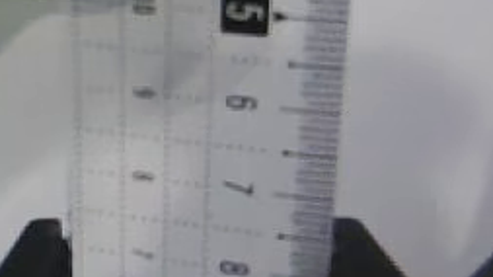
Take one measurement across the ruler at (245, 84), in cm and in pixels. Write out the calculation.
True span ≈ 2.9 cm
Opposite edges: (73, 74), (341, 91)
Span in the image = √((341 − 73)² + (91 − 74)²) = 269 px
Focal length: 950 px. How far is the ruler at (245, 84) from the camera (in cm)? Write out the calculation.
Distance = focal length × true span ÷ span in the image = 950 × 2.9 ÷ 269 = 10.2 cm
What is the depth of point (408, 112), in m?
0.296
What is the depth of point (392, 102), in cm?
29.8
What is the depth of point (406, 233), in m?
0.275
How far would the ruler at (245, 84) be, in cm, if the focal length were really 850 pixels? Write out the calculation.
Distance = focal length × true span ÷ span in the image = 850 × 2.9 ÷ 269 = 9.2 cm
